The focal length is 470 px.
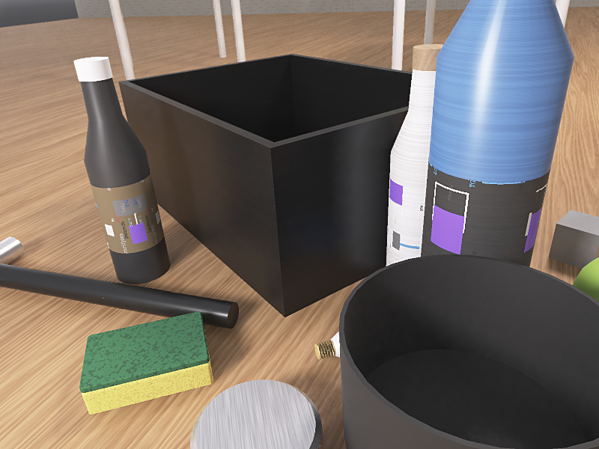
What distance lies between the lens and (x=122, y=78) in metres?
1.659

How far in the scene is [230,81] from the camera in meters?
0.750

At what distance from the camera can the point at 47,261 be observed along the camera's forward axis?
1.856 feet

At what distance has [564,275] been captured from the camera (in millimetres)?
486

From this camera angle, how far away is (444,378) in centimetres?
36.7

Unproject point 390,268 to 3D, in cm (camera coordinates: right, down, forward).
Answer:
(6.7, 3.2, 34.6)

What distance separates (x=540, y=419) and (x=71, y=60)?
7.747 ft

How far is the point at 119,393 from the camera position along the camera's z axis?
0.356 m

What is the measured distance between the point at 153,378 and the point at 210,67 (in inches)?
20.26

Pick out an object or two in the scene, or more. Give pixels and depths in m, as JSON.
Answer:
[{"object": "bottle", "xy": [120, 179], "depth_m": 0.457}, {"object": "sponge", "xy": [144, 362], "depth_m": 0.364}]

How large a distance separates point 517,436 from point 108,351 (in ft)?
1.021

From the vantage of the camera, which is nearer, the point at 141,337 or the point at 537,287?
the point at 537,287

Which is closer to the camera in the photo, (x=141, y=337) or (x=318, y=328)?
(x=141, y=337)

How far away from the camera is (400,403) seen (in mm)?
348

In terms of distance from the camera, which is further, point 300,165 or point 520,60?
point 300,165

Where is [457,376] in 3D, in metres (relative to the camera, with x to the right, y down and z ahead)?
(0.124, 0.120, 0.368)

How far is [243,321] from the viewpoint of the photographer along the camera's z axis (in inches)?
17.61

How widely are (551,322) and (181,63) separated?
181.9 cm
